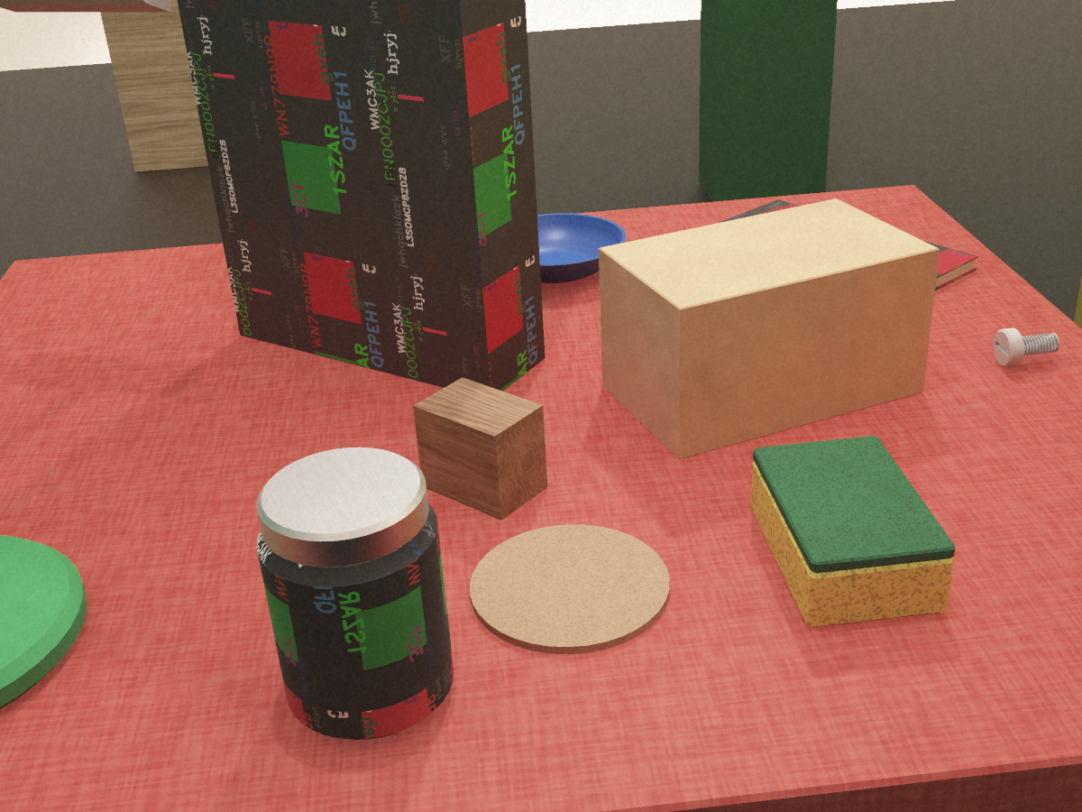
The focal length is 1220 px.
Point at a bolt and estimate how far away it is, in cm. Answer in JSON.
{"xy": [1021, 346], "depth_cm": 71.4}
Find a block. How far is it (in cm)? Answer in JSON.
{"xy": [481, 447], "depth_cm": 59.9}
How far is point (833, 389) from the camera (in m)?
0.677
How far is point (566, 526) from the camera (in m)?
0.599
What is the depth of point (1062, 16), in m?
4.720
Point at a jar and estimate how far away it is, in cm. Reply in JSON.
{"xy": [355, 592], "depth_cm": 44.2}
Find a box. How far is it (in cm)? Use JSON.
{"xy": [765, 323], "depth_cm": 63.8}
